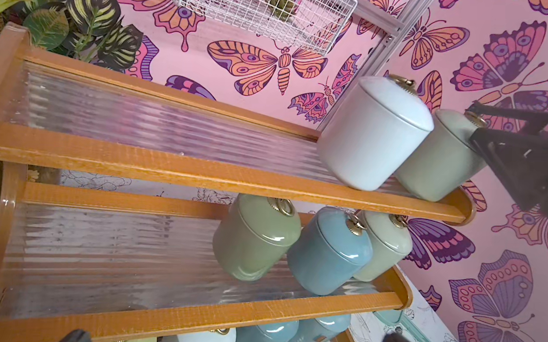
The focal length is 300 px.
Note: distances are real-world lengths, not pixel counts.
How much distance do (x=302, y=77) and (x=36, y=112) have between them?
0.70m

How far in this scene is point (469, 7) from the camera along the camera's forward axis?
0.76 m

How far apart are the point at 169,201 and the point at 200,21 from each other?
352mm

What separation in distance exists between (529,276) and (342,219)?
1.916 ft

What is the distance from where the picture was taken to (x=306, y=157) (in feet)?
0.97

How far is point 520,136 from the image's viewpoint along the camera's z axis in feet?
0.99

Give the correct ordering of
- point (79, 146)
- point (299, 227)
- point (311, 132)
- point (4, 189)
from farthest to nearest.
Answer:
point (311, 132) > point (299, 227) > point (4, 189) > point (79, 146)

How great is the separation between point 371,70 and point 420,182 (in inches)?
24.34

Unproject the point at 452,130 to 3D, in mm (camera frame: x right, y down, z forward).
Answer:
(184, -39, 338)

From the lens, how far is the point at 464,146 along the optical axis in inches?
13.22

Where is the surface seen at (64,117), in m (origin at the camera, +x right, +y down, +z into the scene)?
(-0.128, -0.031, 0.167)

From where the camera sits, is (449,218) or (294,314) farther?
(449,218)

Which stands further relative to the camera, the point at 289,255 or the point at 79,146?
the point at 289,255

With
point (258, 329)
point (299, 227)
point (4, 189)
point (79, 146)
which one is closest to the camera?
point (79, 146)

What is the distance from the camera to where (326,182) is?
10.80 inches

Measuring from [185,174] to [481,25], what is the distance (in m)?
0.82

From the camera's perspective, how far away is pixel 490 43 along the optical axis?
0.73 meters

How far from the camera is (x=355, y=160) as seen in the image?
0.28m

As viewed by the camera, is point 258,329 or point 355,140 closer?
point 355,140

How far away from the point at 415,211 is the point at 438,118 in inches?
3.93

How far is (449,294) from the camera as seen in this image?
0.78m

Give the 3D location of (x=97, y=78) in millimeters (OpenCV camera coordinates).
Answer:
(-132, -65, 208)

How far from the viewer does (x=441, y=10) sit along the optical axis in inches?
31.39
